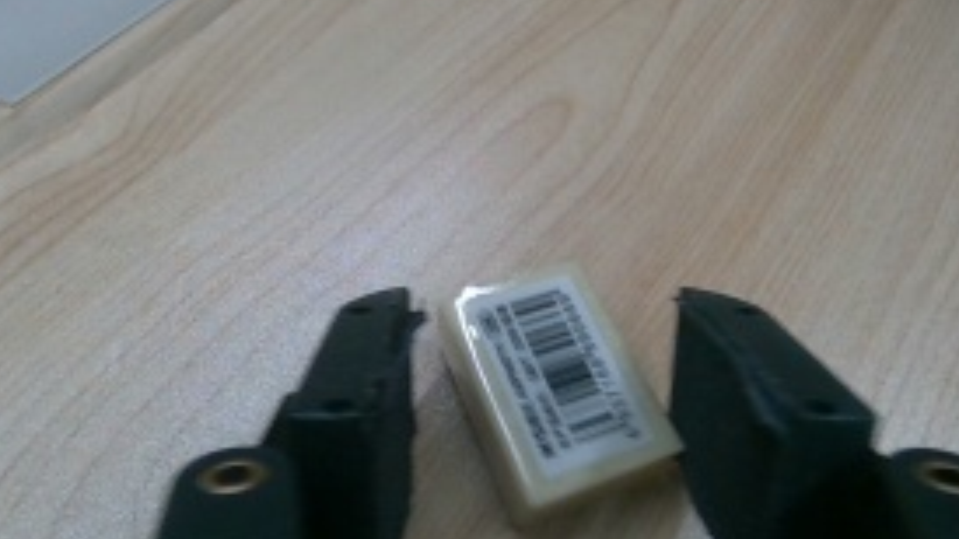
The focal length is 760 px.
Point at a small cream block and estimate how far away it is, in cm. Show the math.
Position in the image: (568, 421)
Edge pixels: (512, 286), (599, 488)
Span in pixels = √((599 − 512)² + (488 − 286)²) = 220 px
Real span ≈ 3.1 cm
Depth = focal length × real span ÷ span in pixels = 760 × 3.1 ÷ 220 = 10.7 cm
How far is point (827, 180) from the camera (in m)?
0.144
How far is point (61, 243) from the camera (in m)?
0.125
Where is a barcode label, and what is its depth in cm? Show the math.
Position in the image: (554, 362)
Edge pixels: (517, 289), (601, 458)
Span in pixels = √((601 − 517)² + (458 − 289)²) = 189 px
Real span ≈ 2.7 cm
Depth = focal length × real span ÷ span in pixels = 760 × 2.7 ÷ 189 = 10.9 cm
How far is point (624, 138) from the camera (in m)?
0.146
